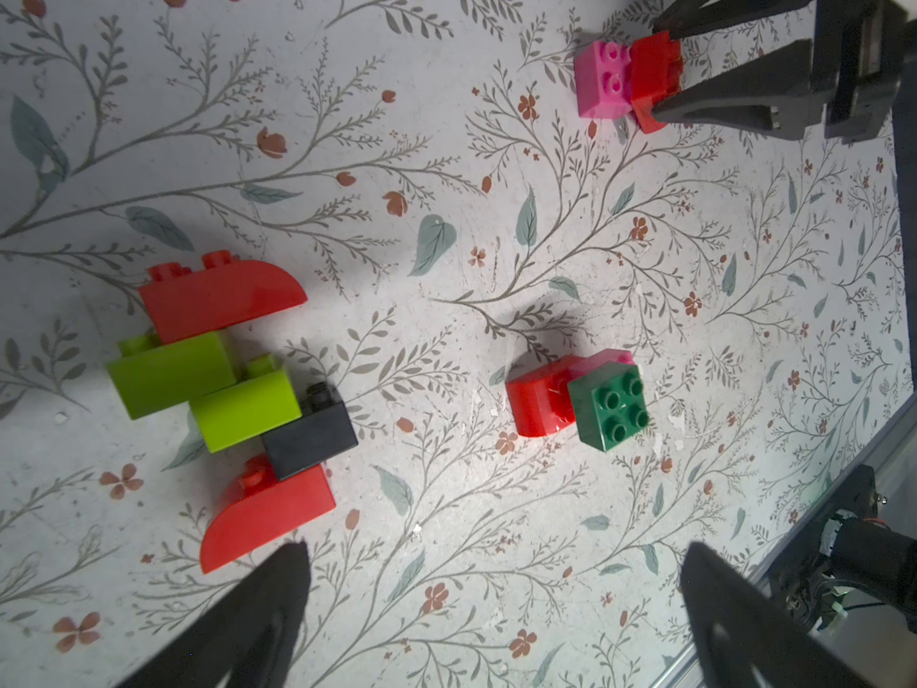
(1) If the picture loses rows of pixels from its bottom, does the dark green brick at (607, 393) outlast the pink brick at (603, 61)? Answer in JSON.
Solution: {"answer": "no"}
(2) On which side of the pink brick at (603, 61), left or right as the camera sees it, should a brace go so it doesn't tip when the gripper pulls it sideways? Answer in JSON.
Solution: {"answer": "left"}
(3) Treating the image as a 2D array with row 0 at the bottom, is the pink brick at (603, 61) in a higher-numbered row than the dark green brick at (607, 393)? Answer in JSON.
Solution: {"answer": "yes"}
